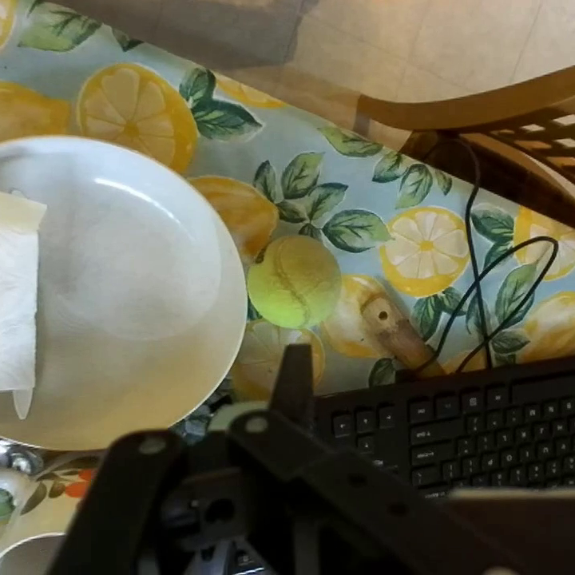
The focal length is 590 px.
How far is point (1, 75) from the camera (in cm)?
36.6
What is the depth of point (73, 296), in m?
0.41
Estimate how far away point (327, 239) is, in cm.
45.3
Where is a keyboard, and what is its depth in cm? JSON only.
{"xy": [528, 435], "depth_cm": 51.8}
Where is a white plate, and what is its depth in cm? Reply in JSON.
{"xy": [128, 304], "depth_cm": 42.0}
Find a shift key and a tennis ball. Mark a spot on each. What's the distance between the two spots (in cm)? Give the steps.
Shift key: pixel (436, 432), depth ≈ 48.8 cm
Tennis ball: pixel (294, 280), depth ≈ 45.3 cm
Difference in the image plane ≈ 17.0 cm
Depth difference = 48.8 - 45.3 = 3.5 cm
Distance = √(difference in the image plane² + depth difference²) = √(17.0² + 3.5²) = 17.4 cm
